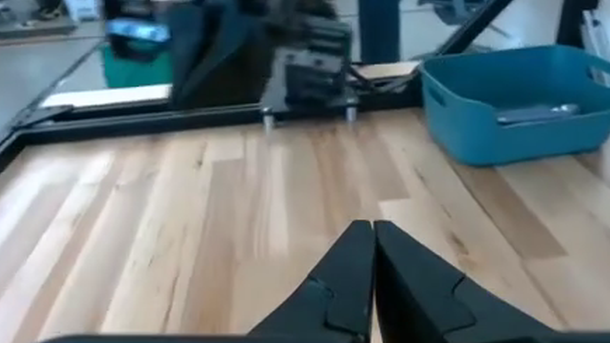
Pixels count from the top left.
The surface at [356, 165] — depth?
(A) 1510 millimetres
(B) 859 millimetres
(C) 489 millimetres
C
Measure how much further back the surface at [533, 202] is relative to the surface at [79, 303].
(A) 26 millimetres
(B) 55 millimetres
B
Determine whether the surface at [94, 181] is positioned farther from the camera than the surface at [192, 234].
(A) No
(B) Yes
B
At what distance from the camera does the surface at [589, 132] appear?
(A) 449 millimetres
(B) 963 millimetres
A
Could you estimate how far the surface at [519, 98] is from the camera?
(A) 3295 millimetres
(B) 556 millimetres
(C) 1007 millimetres
(D) 1821 millimetres
B
How distant is the surface at [356, 165] from the surface at [533, 202]?
(A) 330 millimetres
(B) 179 millimetres
(C) 97 millimetres
(D) 52 millimetres
B
